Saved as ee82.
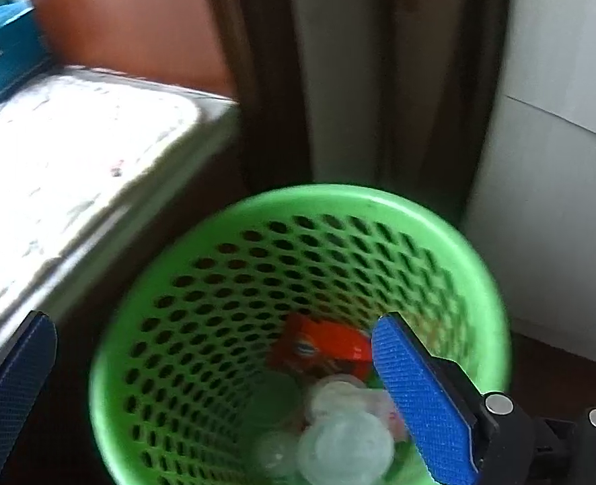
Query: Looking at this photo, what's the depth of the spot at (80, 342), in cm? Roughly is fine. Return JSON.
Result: {"answer_cm": 27}
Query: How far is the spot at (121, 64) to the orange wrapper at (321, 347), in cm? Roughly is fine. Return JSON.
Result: {"answer_cm": 35}
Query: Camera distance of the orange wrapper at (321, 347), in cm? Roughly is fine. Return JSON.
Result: {"answer_cm": 41}
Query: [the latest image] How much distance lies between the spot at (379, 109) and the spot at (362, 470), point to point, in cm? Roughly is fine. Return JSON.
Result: {"answer_cm": 55}
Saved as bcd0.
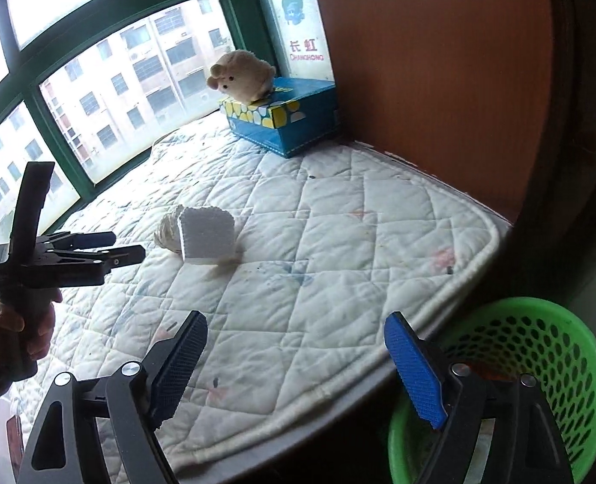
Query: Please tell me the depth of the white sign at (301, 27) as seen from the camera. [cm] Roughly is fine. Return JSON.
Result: {"answer_cm": 72}
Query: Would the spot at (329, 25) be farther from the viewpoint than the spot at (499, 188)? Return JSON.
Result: {"answer": true}
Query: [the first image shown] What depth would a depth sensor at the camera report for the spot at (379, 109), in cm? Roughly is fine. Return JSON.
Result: {"answer_cm": 68}
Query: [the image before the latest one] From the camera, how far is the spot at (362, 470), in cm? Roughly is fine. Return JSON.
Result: {"answer_cm": 37}
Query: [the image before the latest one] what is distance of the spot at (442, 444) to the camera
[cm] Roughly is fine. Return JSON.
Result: {"answer_cm": 8}
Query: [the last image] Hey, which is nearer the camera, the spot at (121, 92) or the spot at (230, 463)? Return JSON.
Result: {"answer": "spot at (230, 463)"}
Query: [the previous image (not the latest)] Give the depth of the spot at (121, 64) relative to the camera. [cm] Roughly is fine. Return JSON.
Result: {"answer_cm": 37}
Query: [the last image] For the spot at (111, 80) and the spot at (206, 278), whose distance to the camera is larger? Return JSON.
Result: {"answer": "spot at (111, 80)"}
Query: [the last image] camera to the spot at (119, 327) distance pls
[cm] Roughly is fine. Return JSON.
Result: {"answer_cm": 25}
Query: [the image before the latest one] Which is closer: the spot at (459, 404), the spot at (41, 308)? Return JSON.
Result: {"answer": "spot at (459, 404)"}
